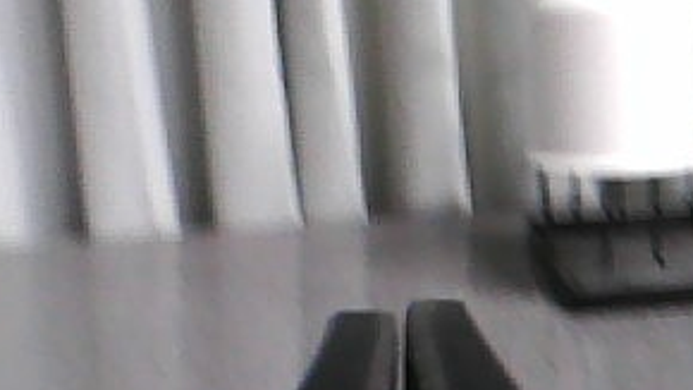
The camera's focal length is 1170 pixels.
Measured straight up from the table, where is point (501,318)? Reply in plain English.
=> Its height is 0.000 m.
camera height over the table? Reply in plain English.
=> It's 0.219 m up.
